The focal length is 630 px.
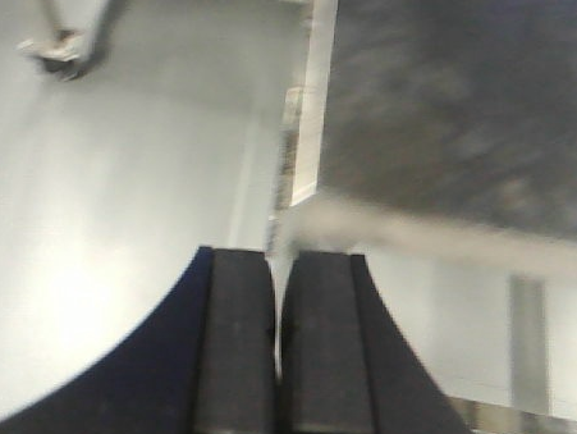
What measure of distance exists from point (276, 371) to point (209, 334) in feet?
0.037

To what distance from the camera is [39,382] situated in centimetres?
94.0

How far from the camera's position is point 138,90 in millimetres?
1172

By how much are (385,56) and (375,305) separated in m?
0.246

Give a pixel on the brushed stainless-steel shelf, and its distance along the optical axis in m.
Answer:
[482,69], 0.331 m

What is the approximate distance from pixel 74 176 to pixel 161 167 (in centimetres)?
14.9

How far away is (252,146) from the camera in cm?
112.7

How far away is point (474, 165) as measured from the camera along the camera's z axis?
30.3 cm

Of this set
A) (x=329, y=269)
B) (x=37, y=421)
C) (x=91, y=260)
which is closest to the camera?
(x=37, y=421)

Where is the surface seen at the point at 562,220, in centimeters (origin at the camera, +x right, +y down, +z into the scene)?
(12.5, 0.1, 29.8)

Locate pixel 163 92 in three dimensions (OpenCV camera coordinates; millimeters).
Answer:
(-237, -235, 1172)

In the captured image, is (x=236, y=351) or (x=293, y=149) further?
(x=293, y=149)

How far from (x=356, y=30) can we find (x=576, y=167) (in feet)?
0.427

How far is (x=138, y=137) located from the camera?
3.684 ft

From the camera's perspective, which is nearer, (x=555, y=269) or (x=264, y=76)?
(x=555, y=269)

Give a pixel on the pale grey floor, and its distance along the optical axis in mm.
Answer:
(60, 234), 1039 mm

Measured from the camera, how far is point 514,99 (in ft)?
1.060

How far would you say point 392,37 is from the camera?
1.101ft

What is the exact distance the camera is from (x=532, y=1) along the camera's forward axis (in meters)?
0.362
